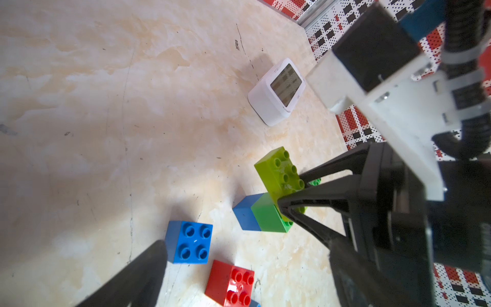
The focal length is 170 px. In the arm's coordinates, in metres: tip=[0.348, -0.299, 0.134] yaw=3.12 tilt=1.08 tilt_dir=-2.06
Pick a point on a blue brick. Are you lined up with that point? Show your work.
Blue brick: at (188, 236)
Spot straight below the gripper: (189, 245)
Error right in the image ~ -0.003 m
Error up in the image ~ 0.007 m
Image right, in the arm's axes = (cos(yaw), sin(yaw)) = (cos(3.12), sin(3.12)) = (-1.000, 0.022)
Image up, in the arm's axes = (-sin(yaw), cos(yaw)) = (-0.022, -1.000)
Move = error right * image right + error up * image up = -0.003 * (-1.000, 0.022) + 0.007 * (-0.022, -1.000) = (0.003, -0.007) m
Target = tip + move = (0.348, -0.299) + (0.003, -0.007) = (0.351, -0.306) m
Length of the move = sqrt(0.003**2 + (-0.007)**2) = 0.008 m
Lined up (within 0.02 m)? 0.008 < 0.02, so yes
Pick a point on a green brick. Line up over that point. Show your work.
Green brick: at (266, 214)
Spot straight below the gripper: (189, 245)
Error right in the image ~ 0.075 m
Error up in the image ~ 0.027 m
Image right, in the arm's axes = (cos(yaw), sin(yaw)) = (cos(3.12), sin(3.12)) = (-1.000, 0.022)
Image up, in the arm's axes = (-sin(yaw), cos(yaw)) = (-0.022, -1.000)
Move = error right * image right + error up * image up = 0.075 * (-1.000, 0.022) + 0.027 * (-0.022, -1.000) = (-0.076, -0.025) m
Target = tip + move = (0.348, -0.299) + (-0.076, -0.025) = (0.272, -0.324) m
Length of the move = sqrt((-0.076)**2 + (-0.025)**2) = 0.080 m
Lined up before moving (within 0.02 m)? 0.080 >= 0.02, so no
